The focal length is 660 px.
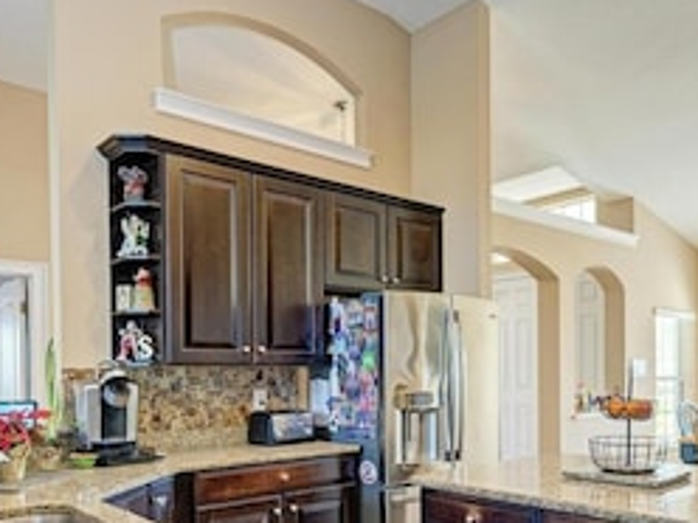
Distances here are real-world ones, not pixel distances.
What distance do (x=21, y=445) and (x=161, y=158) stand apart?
59.2 inches

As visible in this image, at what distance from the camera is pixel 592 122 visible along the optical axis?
18.0ft

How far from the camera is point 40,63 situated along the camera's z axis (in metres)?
5.42

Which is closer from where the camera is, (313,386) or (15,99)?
(313,386)

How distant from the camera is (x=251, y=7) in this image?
4260 mm

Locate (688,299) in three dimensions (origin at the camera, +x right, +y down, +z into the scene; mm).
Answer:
(4072, 458, 7399)

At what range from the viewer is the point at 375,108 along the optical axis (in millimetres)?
4667

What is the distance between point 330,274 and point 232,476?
130 centimetres

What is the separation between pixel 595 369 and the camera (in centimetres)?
703

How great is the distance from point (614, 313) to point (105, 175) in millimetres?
5170

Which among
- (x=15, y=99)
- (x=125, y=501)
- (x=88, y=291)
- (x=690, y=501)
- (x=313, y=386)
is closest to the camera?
(x=690, y=501)

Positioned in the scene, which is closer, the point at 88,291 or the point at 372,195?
the point at 88,291

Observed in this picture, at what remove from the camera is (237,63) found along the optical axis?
16.6ft

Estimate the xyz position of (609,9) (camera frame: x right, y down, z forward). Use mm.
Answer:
(1626, -1502, 4137)

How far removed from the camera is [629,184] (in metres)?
6.48

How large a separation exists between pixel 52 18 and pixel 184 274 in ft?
4.31

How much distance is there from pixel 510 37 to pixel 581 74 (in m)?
0.63

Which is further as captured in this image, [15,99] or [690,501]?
[15,99]

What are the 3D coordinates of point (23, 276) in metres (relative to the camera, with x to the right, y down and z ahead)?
(-2.38, 0.19, 5.55)

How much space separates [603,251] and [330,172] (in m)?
3.41

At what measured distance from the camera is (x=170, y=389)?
3.66m

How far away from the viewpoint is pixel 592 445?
2.32 meters

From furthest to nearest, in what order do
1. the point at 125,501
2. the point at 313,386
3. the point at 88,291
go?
1. the point at 313,386
2. the point at 88,291
3. the point at 125,501
